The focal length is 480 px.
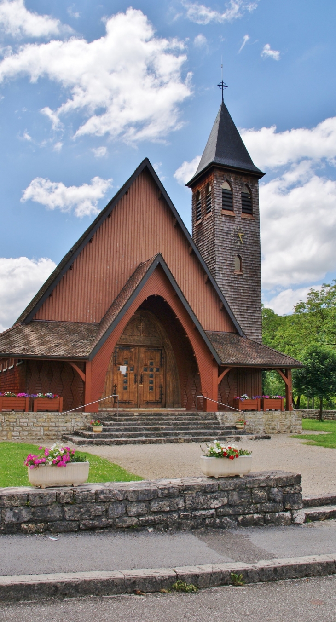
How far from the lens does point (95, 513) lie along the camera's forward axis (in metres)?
5.26

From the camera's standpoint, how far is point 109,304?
18.9 meters

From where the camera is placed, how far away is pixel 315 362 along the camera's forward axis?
24703mm

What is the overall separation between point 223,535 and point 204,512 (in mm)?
333

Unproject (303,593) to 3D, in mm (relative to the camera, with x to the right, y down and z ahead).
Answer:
(1187, 2485, 4215)

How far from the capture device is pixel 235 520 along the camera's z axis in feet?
18.9

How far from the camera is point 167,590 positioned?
4.14 m

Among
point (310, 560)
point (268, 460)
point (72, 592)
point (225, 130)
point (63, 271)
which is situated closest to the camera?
point (72, 592)

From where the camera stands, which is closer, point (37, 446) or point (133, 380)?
point (37, 446)

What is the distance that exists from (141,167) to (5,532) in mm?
17435

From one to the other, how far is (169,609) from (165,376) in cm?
1545

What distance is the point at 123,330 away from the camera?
16.2 m

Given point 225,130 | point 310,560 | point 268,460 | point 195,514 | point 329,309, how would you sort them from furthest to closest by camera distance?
point 329,309 > point 225,130 > point 268,460 > point 195,514 > point 310,560

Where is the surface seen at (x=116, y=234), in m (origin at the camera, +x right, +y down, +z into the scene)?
(-2.12, -3.14, 19.66)

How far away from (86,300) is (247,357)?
21.6 ft

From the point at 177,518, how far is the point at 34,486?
1.68 metres

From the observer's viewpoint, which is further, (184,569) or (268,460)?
(268,460)

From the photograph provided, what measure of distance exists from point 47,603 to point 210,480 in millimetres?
2530

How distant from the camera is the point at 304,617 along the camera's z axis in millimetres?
3707

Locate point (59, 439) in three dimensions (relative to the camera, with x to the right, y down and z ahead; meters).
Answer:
(-3.30, 3.91, 14.59)

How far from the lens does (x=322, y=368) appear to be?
24.4 metres

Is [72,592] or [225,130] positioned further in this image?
[225,130]

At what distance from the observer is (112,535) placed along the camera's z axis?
17.0 feet
